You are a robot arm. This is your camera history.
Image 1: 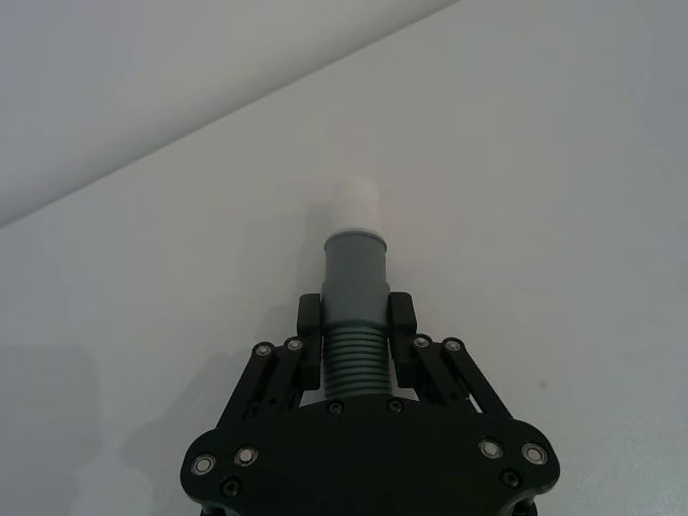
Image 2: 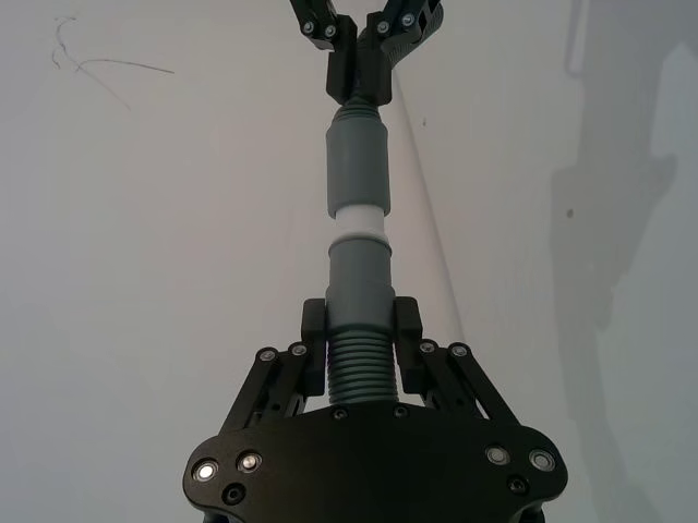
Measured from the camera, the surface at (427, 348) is 5.6 in away.
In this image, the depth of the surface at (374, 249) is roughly 6.3 in.
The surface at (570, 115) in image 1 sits 9.7 in from the camera.
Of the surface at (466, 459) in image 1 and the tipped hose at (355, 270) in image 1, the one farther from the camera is the tipped hose at (355, 270) in image 1.
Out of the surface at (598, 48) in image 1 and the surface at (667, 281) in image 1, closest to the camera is the surface at (667, 281) in image 1.
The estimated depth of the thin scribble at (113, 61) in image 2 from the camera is 17.3 in.
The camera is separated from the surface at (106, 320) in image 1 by 9.1 in.
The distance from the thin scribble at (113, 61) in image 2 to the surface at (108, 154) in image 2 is 4.2 in.
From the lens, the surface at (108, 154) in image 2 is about 16.4 in away.
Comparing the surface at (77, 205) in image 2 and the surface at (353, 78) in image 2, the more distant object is the surface at (77, 205) in image 2.
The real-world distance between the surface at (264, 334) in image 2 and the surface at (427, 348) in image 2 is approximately 10.9 in.
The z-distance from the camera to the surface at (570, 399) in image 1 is 6.8 in.
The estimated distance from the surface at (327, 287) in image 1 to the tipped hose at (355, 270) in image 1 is 0.5 in.
